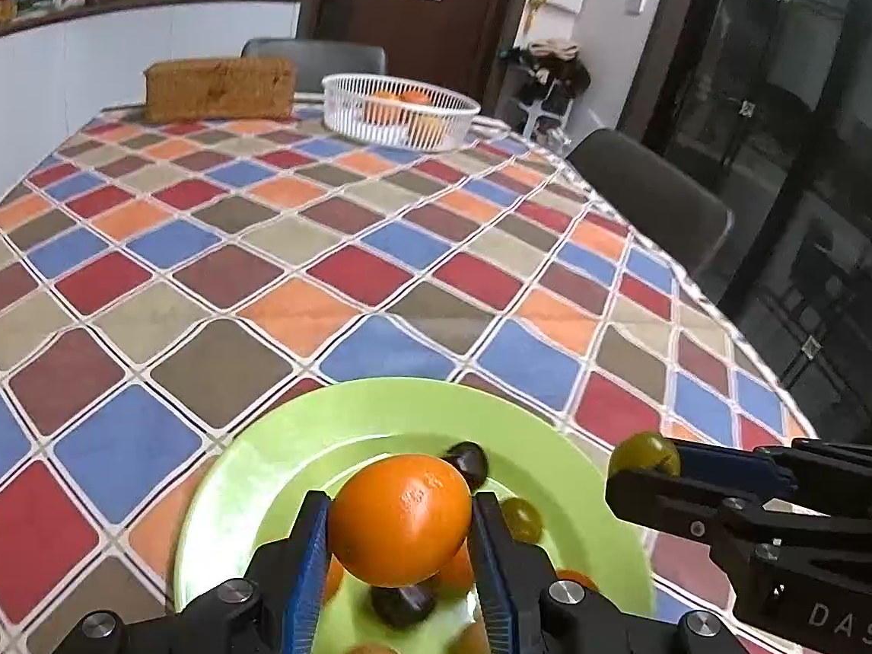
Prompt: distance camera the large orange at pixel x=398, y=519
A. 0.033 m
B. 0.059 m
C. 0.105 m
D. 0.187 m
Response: C

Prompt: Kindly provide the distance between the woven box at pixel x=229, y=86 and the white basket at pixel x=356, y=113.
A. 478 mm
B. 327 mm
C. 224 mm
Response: C

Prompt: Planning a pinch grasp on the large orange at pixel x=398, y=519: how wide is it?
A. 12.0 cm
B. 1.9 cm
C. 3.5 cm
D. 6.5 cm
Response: C

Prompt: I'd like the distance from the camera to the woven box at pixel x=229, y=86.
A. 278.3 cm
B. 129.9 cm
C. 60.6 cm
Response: C

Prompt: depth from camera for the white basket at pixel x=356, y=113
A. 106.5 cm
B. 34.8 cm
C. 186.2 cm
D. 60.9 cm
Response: D

